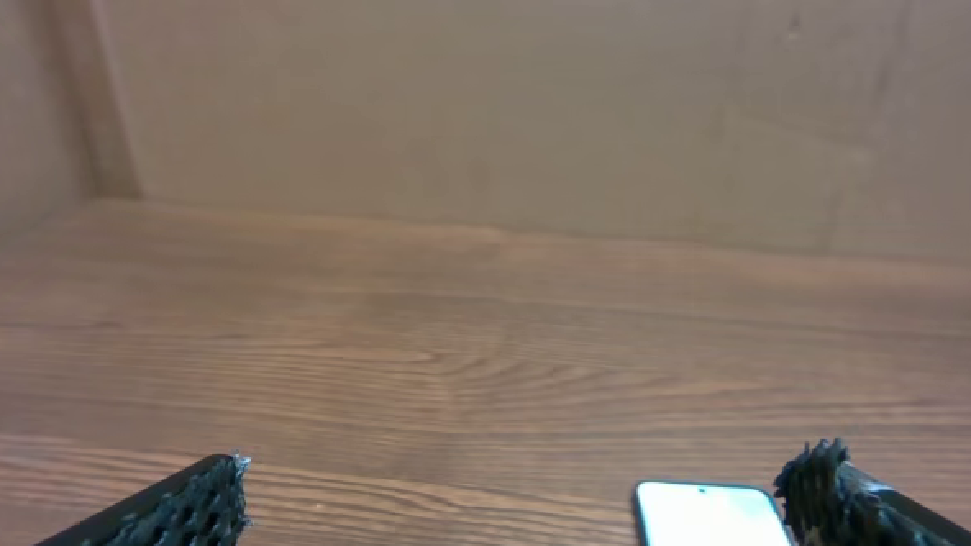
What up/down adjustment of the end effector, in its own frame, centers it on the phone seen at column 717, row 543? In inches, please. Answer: You'd move 6 inches down.
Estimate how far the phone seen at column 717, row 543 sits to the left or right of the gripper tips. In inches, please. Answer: Close to 4 inches to the right.
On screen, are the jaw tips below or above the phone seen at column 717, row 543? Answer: In the picture, the jaw tips are above the phone seen at column 717, row 543.
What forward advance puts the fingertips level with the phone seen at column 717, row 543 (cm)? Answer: 12 centimetres in the pointing direction.
